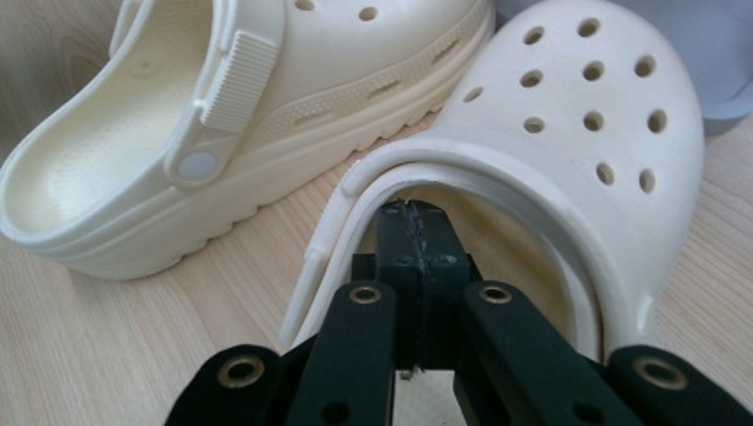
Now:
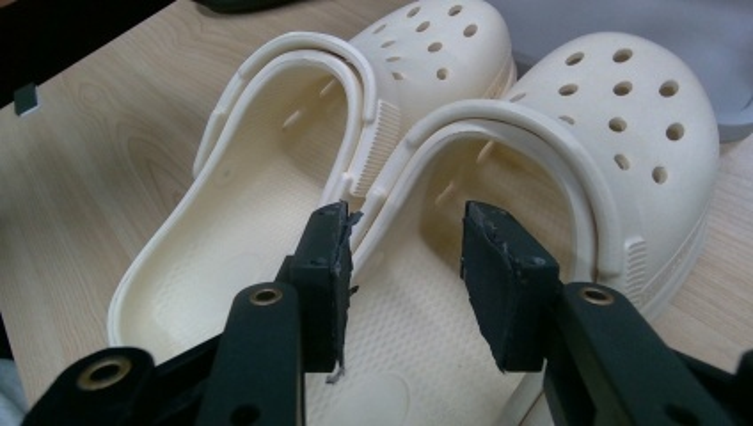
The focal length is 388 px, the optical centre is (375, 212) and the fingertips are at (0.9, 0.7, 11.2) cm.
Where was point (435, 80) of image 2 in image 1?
[355, 20]
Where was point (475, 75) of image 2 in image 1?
[413, 25]
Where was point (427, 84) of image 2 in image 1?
[340, 22]
